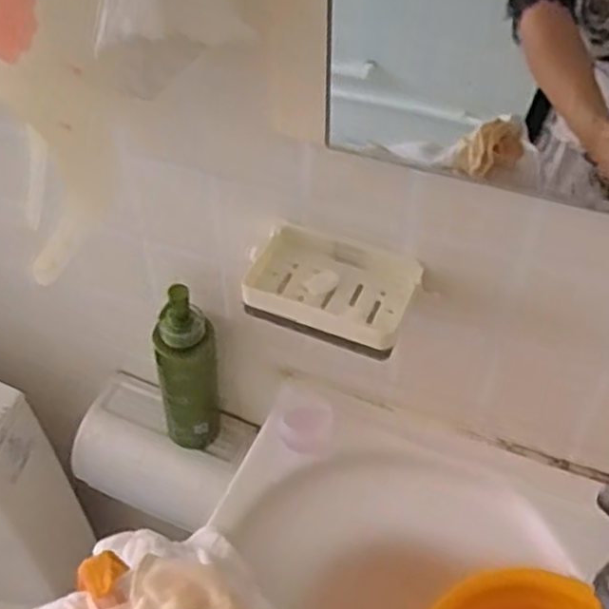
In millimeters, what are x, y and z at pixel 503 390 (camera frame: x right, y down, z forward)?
(188, 81, 707)

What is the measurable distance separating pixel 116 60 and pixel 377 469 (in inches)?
18.08

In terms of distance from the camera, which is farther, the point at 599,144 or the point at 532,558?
the point at 599,144

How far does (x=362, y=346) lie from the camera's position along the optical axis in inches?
23.74

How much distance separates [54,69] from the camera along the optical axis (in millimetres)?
496

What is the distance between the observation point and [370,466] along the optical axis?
745mm

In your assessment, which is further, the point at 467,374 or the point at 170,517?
the point at 170,517

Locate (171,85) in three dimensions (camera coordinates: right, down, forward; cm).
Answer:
(-9.6, -15.9, 54.4)

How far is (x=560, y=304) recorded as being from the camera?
0.605 metres

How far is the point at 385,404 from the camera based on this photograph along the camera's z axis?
781 mm

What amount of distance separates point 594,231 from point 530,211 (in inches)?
1.89

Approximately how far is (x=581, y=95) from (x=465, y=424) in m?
0.407

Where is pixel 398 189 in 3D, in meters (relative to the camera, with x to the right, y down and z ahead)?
(0.074, -0.090, 0.592)

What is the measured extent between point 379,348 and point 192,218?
0.791 ft

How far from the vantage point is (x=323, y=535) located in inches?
28.39

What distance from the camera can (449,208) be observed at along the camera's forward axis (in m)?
0.591

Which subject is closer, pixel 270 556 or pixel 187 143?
pixel 187 143

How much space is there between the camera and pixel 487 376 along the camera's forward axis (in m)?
0.708

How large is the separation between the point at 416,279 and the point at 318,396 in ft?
0.732

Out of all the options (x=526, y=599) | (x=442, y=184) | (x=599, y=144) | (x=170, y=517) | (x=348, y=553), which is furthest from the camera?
(x=170, y=517)

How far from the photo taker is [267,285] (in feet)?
2.102

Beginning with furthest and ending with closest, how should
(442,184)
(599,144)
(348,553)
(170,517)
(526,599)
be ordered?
(170,517) → (599,144) → (348,553) → (526,599) → (442,184)

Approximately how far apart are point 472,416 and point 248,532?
246 mm
